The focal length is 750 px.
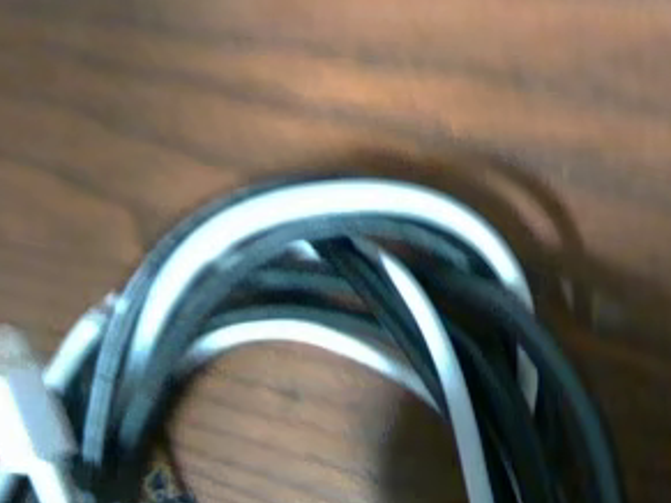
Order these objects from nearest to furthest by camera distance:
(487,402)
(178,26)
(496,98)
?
(487,402)
(496,98)
(178,26)

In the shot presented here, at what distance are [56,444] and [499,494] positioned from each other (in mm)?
77

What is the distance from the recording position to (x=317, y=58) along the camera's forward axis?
14.4cm

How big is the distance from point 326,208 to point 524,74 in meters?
0.04

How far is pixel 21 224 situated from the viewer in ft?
0.60

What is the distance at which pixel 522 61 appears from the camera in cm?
12.1

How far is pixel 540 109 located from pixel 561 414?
0.159 feet

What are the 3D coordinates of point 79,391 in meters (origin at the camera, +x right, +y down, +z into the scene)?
(-0.046, 0.025, 0.143)

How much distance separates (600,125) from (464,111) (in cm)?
2.4

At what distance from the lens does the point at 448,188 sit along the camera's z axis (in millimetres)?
123

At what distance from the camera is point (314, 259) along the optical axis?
124 mm

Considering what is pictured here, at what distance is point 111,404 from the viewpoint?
0.445 ft

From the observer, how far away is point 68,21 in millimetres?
188

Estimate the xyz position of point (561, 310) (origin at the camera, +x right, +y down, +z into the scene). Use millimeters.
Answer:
(34, 9, 109)

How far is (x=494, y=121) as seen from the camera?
121 millimetres

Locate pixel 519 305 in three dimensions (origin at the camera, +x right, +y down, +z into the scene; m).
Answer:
(0.026, 0.007, 0.101)

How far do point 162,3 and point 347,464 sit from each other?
4.26 inches

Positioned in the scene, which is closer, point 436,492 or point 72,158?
point 436,492

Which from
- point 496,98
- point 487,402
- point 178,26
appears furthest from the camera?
point 178,26

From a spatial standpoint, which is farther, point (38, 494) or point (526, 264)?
point (38, 494)

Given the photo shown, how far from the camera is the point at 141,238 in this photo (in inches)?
6.31
